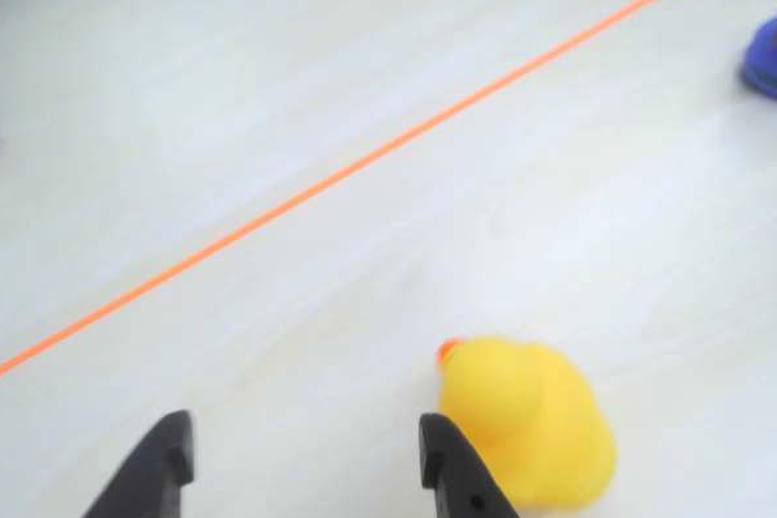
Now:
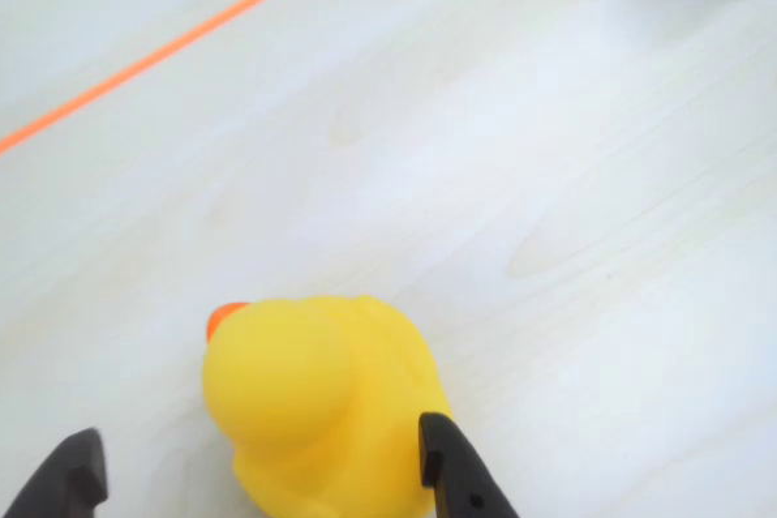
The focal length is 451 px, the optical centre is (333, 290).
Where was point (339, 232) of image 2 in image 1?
[479, 315]
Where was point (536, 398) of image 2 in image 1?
[672, 457]
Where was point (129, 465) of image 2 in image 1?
[325, 496]
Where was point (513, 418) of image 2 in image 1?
[652, 473]
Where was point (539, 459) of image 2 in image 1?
[678, 508]
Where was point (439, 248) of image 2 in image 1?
[570, 329]
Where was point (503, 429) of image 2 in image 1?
[645, 483]
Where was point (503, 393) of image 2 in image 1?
[642, 452]
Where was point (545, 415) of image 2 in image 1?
[681, 472]
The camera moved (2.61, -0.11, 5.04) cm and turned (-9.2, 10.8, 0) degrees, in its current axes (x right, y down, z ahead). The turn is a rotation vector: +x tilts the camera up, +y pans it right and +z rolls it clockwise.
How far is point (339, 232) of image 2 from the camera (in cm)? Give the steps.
Same point in image 1: (479, 315)
Lens distortion: small
Corrected for the turn = (479, 315) rotated by (9.2, -10.8, 0) degrees = (390, 243)
Shift in x = 390 - 339 = 51 px
Pixels from centre = 390 - 333 = 57 px
Depth = (focal length × move right - pixels from centre × move ahead) / shift = (451 × 2.61 - 57 × 5.04) / 51 = (1177.11 - 287.28) / 51 = 889.83 / 51 = 17.4 cm
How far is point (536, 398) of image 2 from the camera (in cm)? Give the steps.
Same point in image 1: (672, 457)
Lens distortion: small
Corrected for the turn = (672, 457) rotated by (9.2, -10.8, 0) degrees = (544, 365)
Shift in y = 365 - 398 = -33 px
Pixels from centre = 365 - 290 = 75 px
Depth = (focal length × move down - pixels from centre × move ahead) / shift = (451 × (-0.11) - 75 × 5.04) / (-33) = (-49.61 - 378) / (-33) = -427.61 / (-33) = 13.0 cm
